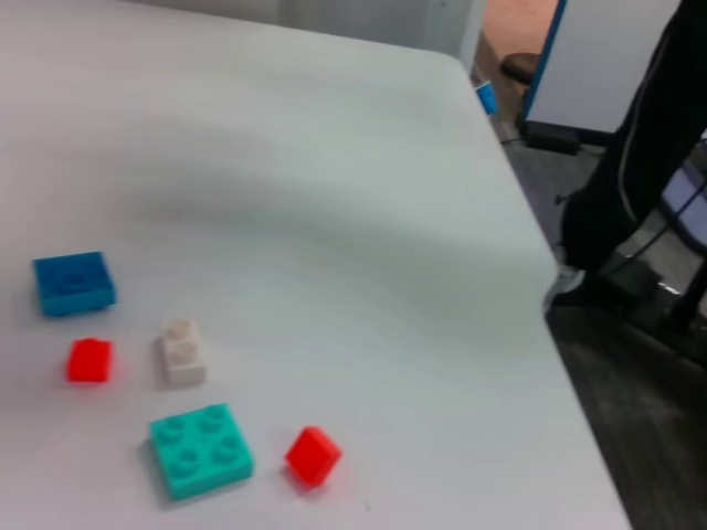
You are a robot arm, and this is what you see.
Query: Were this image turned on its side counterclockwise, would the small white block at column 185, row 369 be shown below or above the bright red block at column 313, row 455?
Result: Below
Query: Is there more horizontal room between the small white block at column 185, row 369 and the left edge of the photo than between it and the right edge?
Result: No
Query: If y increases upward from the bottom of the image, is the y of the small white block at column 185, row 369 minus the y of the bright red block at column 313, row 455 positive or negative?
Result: Positive
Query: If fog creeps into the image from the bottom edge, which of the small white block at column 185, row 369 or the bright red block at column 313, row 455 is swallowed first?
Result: The bright red block
